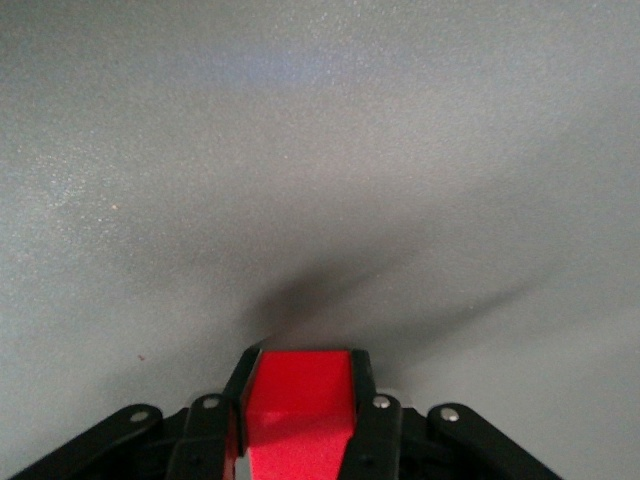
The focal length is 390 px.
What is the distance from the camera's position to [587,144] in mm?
134

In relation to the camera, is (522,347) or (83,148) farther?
(522,347)

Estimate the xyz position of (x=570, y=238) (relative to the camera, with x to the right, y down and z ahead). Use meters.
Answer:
(0.093, -0.001, 0.144)

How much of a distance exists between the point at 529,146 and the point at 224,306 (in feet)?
0.399

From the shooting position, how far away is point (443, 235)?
140 millimetres

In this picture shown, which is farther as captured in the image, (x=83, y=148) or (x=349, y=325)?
(x=349, y=325)

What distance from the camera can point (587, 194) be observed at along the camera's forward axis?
5.49 inches

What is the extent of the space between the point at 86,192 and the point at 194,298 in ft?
0.165

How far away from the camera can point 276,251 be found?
137 millimetres

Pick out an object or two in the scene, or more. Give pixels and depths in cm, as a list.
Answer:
- red cube (299, 413): 11.4 cm

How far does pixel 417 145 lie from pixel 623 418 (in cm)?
15.4

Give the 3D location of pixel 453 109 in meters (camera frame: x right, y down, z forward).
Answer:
(0.044, -0.044, 0.128)

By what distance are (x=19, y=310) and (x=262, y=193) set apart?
0.316ft

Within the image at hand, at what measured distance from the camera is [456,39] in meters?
0.122

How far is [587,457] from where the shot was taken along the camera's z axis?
17.3cm

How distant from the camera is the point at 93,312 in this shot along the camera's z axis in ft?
0.453

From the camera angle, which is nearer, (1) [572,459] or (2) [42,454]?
(2) [42,454]

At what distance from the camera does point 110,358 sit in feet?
0.471
